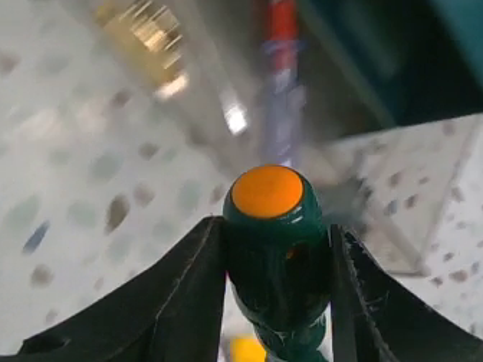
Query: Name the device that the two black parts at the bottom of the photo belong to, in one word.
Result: Gripper
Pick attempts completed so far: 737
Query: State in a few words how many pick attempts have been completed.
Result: 737 pick attempts
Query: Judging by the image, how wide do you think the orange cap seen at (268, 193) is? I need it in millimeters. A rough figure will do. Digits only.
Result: 17
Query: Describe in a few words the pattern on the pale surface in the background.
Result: Scattered grey and brown speckles
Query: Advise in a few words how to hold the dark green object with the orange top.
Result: Grip its sides, gently but firmly
